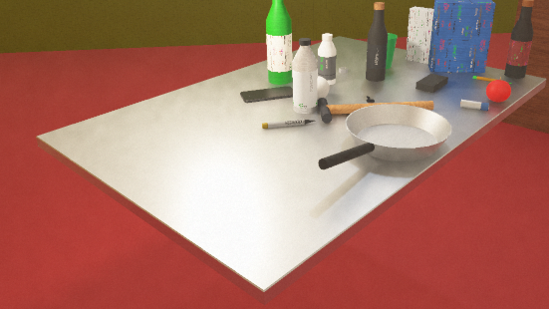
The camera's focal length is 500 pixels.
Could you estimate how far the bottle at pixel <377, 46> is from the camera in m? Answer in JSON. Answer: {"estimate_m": 1.47}
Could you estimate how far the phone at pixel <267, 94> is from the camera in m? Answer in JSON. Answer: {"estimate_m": 1.43}
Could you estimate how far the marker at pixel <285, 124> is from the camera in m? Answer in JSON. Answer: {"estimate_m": 1.24}
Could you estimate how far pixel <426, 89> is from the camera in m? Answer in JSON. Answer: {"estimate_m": 1.43}
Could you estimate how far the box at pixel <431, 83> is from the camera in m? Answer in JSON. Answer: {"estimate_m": 1.43}
